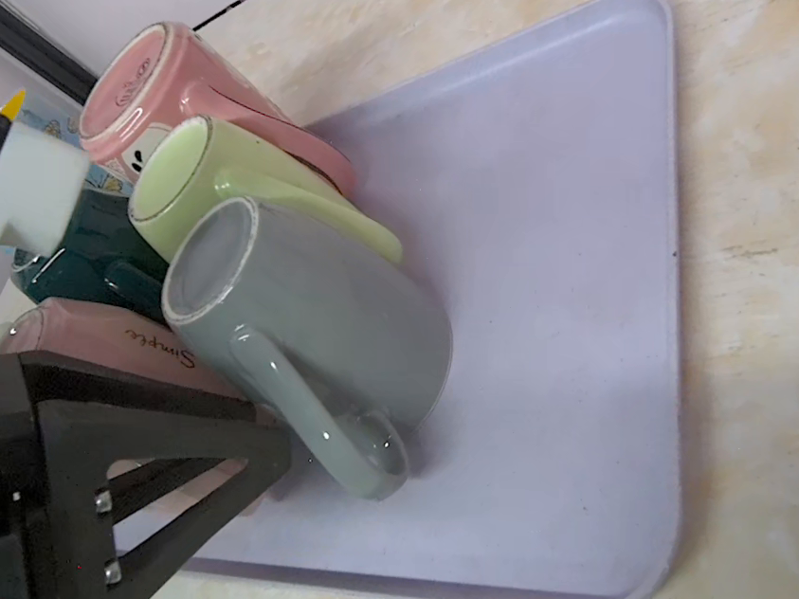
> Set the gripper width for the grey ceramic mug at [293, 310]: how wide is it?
About 2.9 inches
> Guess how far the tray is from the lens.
About 13.0 inches
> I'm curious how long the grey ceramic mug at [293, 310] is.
About 4.7 inches
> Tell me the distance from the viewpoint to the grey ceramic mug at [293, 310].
About 9.4 inches
